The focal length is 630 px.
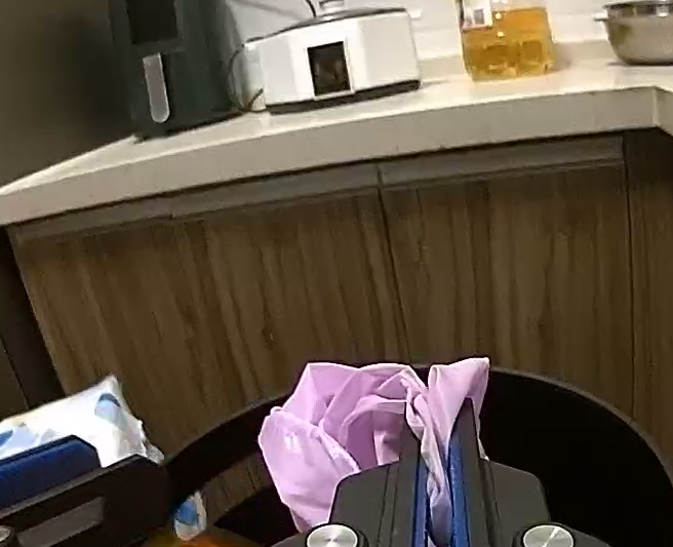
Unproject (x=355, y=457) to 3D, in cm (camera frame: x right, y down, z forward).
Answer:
(0.3, 3.9, 12.9)

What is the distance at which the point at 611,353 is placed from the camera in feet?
2.470

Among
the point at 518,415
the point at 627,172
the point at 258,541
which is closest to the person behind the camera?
the point at 518,415

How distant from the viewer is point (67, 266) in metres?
0.900

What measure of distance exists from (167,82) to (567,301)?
0.766 m

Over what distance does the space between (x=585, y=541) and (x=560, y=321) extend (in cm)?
72.1

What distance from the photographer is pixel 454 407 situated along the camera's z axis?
4.50 inches

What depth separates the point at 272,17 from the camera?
1220 millimetres

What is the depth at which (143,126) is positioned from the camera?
1.086m

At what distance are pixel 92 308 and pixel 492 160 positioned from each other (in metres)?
0.627

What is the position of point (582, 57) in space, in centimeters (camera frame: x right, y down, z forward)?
(46.8, -42.4, 110.0)

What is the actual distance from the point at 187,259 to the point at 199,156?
0.148 m

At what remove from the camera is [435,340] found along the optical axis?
2.624ft

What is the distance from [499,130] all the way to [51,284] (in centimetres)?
70.5

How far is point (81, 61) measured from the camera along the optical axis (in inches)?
45.23

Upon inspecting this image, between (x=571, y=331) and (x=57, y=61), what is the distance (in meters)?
1.025

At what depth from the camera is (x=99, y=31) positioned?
1.206m

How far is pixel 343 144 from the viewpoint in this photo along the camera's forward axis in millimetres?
723

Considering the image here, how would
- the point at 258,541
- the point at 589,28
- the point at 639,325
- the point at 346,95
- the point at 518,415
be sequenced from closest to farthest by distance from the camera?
the point at 518,415 < the point at 258,541 < the point at 639,325 < the point at 346,95 < the point at 589,28

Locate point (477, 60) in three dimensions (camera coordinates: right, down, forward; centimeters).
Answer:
(22.7, -35.6, 97.7)

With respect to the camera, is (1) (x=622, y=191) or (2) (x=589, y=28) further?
(2) (x=589, y=28)

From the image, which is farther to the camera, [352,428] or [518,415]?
[518,415]
